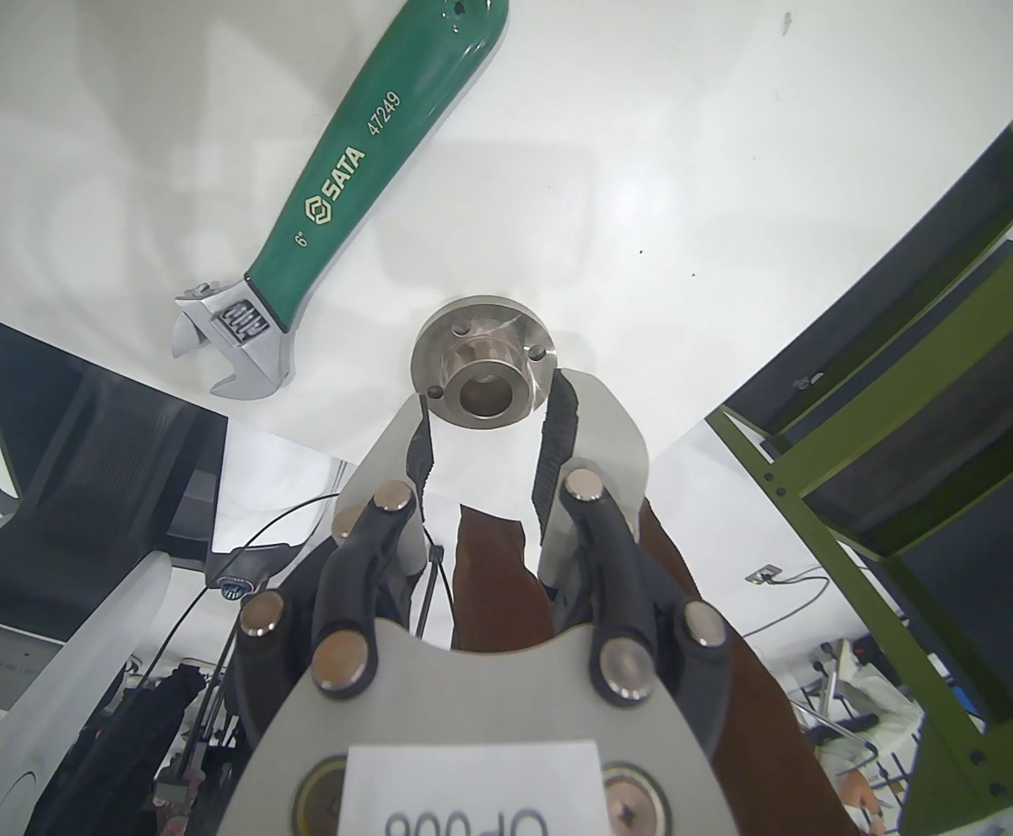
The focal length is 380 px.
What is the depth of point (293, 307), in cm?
12.4
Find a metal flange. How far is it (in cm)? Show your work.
Position in the image: (482, 365)
Edges: (463, 428), (503, 297)
Size in pixels = √((503 - 463)² + (428 - 297)²) = 137 px
Physical size ≈ 4.7 cm
Depth = focal length × physical size / size in pixels = 380 × 4.7 / 137 = 13.0 cm
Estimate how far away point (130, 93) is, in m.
0.09
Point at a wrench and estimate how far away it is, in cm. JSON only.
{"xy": [347, 182], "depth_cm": 10.1}
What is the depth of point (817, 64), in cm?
9.4
